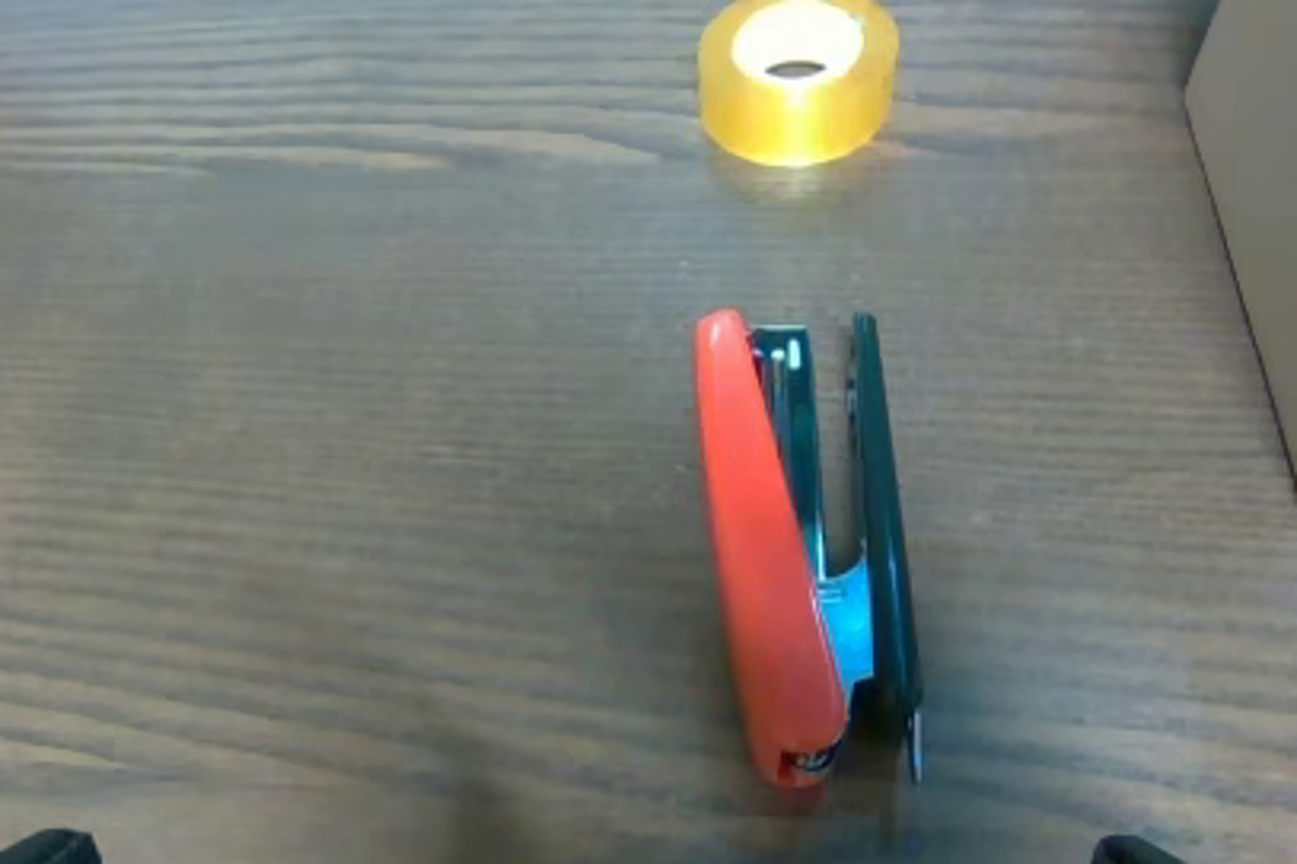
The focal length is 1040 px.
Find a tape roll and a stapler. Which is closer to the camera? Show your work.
Tape roll: pixel (804, 43), depth ~ 27.6 cm
Stapler: pixel (823, 661), depth ~ 17.7 cm
Compare the depths: 17.7 < 27.6
Closer to the camera: stapler
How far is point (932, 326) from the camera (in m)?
0.243
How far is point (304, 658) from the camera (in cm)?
21.7
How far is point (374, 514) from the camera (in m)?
0.234
